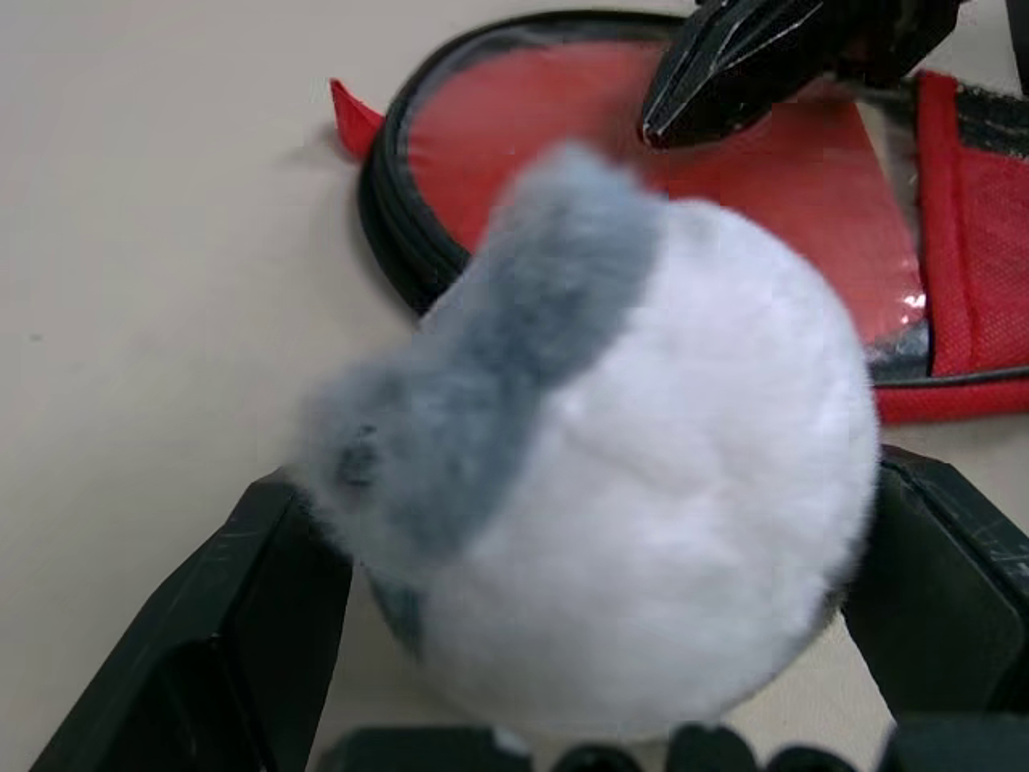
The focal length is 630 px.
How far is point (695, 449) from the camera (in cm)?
6.3
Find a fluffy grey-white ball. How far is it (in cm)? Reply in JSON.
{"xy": [643, 467], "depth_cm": 6.1}
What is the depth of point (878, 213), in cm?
16.6
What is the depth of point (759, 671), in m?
0.066
